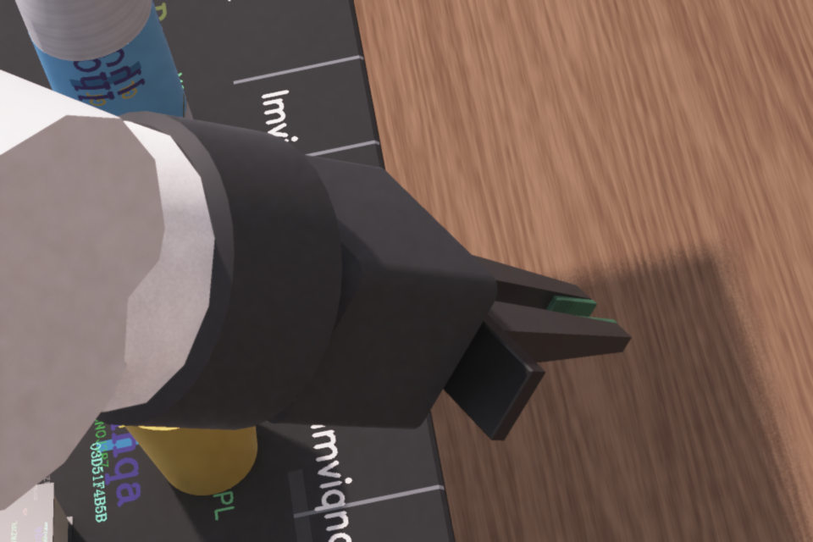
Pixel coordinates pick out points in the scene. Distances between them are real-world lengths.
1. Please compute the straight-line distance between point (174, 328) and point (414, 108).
147.9 centimeters
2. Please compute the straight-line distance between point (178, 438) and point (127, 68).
18.8 centimeters
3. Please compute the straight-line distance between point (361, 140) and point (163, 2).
15.4 centimeters
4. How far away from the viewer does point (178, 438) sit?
93.7 centimeters
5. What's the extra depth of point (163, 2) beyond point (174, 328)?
70.1 centimeters
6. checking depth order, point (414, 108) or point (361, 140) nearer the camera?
Point (361, 140)
